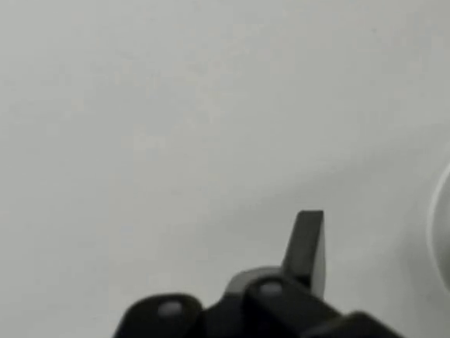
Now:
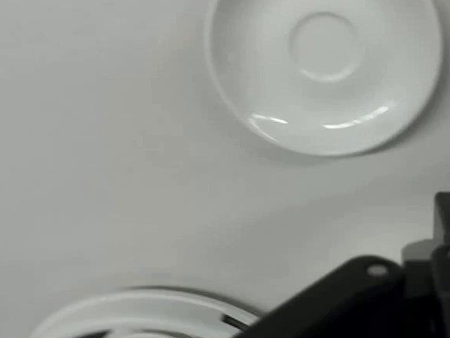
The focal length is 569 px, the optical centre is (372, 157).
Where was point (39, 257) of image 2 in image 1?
out of view
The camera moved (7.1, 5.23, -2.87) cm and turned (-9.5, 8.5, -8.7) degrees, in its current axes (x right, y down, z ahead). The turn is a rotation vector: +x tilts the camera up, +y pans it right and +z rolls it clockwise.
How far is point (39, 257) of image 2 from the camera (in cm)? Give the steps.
Same point in image 1: out of view, so can't triangulate
Depth: about 39.7 cm
